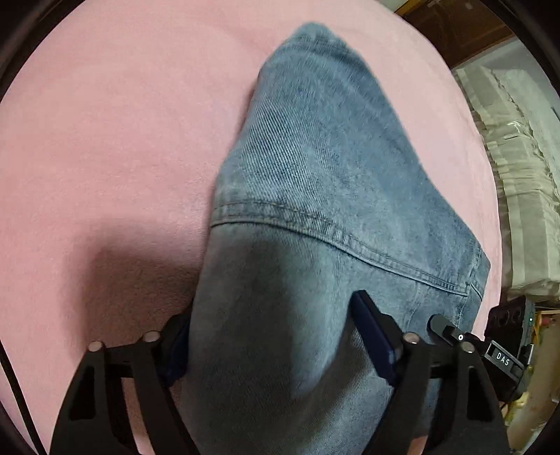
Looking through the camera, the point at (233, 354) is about 7 cm away.
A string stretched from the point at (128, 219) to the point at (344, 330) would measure 13 cm.
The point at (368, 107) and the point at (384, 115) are 2 cm apart.
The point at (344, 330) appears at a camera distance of 10 cm.
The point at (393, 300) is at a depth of 13 cm.
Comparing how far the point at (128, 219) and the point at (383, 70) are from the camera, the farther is the point at (383, 70).
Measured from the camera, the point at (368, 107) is 13 cm away.
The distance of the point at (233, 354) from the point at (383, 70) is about 40 cm.
